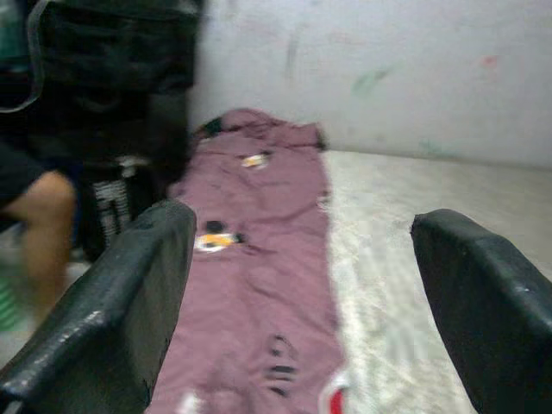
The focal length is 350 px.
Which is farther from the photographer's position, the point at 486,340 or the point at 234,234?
the point at 234,234

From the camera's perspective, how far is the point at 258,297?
0.635 m

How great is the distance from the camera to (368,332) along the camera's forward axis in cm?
60.8

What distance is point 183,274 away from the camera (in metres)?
0.091

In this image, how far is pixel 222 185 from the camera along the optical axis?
100.9 cm

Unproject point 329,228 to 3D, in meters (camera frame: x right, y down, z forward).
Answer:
(0.133, 0.065, 0.895)

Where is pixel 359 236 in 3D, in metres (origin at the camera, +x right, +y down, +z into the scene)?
(0.203, 0.083, 0.874)

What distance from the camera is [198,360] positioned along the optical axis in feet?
1.665

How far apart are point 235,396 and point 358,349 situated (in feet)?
0.785

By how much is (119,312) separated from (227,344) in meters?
0.521

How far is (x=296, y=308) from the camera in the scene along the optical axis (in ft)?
1.994

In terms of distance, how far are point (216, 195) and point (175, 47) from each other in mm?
440

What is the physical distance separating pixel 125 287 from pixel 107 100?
43.29 inches

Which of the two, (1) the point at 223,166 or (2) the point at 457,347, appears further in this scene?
(1) the point at 223,166

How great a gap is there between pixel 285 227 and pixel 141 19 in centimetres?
67.3

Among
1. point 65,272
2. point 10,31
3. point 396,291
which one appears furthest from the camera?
point 10,31

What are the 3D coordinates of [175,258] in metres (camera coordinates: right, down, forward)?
(-0.024, 0.013, 0.081)

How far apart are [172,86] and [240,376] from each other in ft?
2.835

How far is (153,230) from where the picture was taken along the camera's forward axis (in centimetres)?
7.5

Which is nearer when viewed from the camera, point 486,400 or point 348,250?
point 486,400

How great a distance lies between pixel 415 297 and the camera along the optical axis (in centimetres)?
69.2

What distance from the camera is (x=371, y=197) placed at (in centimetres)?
107.4

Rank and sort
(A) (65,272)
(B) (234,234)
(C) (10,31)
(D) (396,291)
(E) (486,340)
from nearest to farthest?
(E) (486,340) < (D) (396,291) < (B) (234,234) < (A) (65,272) < (C) (10,31)
